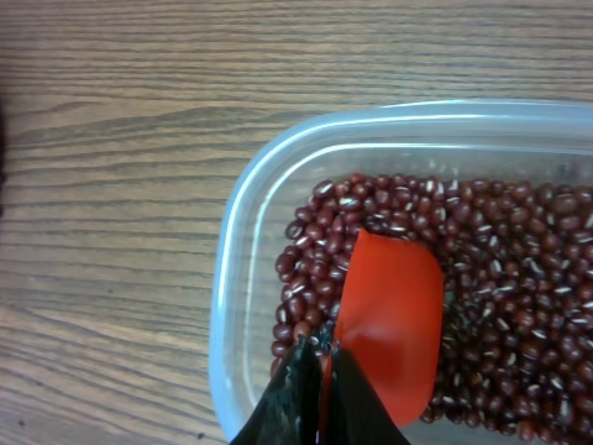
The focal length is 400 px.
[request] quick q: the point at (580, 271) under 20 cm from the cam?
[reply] Yes
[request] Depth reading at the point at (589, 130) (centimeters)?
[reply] ~9.6 cm
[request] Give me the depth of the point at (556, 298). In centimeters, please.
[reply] ~13.5 cm
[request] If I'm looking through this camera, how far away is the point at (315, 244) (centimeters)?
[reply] ~14.7 cm
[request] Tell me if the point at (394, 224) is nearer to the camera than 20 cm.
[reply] Yes
